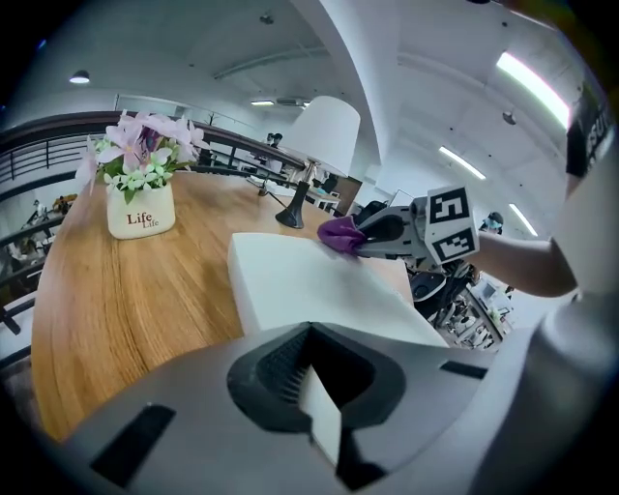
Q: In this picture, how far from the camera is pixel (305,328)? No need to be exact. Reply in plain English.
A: Its depth is about 10 centimetres.
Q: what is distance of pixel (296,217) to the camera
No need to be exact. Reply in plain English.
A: The camera is 45 centimetres from pixel (296,217).
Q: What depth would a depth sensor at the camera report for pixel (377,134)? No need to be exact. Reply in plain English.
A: It's about 222 centimetres away.
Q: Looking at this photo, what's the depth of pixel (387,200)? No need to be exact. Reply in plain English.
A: Roughly 396 centimetres.
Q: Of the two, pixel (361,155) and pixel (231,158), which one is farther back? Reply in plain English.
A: Pixel (361,155), it's more distant.
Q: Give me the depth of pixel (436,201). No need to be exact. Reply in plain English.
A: Roughly 16 centimetres.
